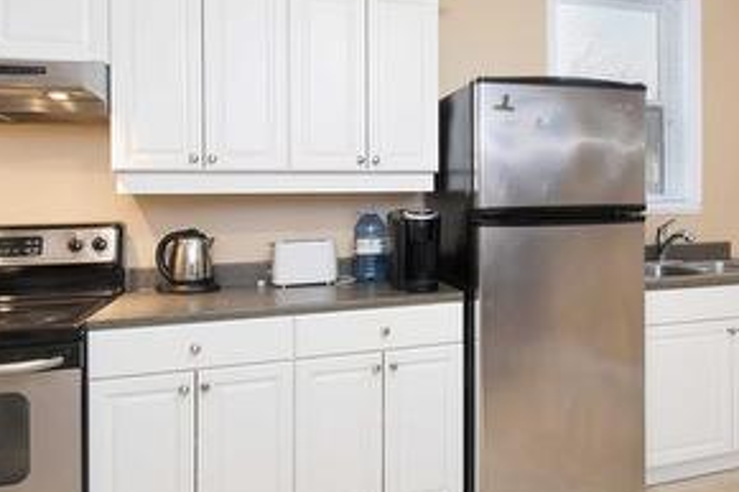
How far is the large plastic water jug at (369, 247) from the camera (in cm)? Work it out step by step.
Endpoints: (370, 211), (368, 282)
Physical span: about 31.7 cm
Apparent span = sqrt((370 - 368)^2 + (282 - 211)^2) = 71 px
Focal length: about 630 px
Depth = focal length * physical span / apparent span = 630 * 31.7 / 71 = 281.3 cm
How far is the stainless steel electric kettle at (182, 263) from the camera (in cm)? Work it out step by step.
Endpoints: (186, 228), (186, 292)
Physical span: about 25.1 cm
Apparent span = 292 - 228 = 64 px
Depth = focal length * physical span / apparent span = 630 * 25.1 / 64 = 247.1 cm
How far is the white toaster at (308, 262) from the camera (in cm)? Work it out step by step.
Endpoints: (270, 262), (337, 262)
Physical span: about 28.3 cm
Apparent span = 337 - 270 = 67 px
Depth = focal length * physical span / apparent span = 630 * 28.3 / 67 = 266.1 cm
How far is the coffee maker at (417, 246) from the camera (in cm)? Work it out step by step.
Endpoints: (414, 209), (414, 292)
Physical span: about 32.8 cm
Apparent span = 292 - 209 = 83 px
Depth = focal length * physical span / apparent span = 630 * 32.8 / 83 = 249.0 cm
